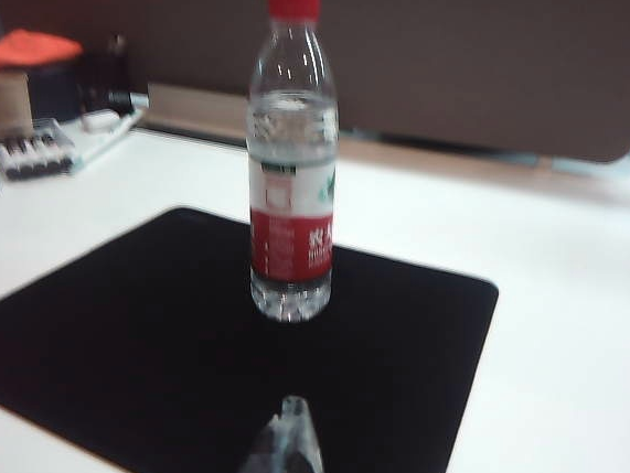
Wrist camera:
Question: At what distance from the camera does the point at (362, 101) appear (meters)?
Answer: 0.793m

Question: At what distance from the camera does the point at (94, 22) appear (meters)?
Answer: 0.956m

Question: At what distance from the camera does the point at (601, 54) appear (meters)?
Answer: 0.621m

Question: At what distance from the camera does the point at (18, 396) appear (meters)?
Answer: 0.318m

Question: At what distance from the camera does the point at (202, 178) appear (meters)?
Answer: 0.667m

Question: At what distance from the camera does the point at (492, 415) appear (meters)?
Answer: 0.314m

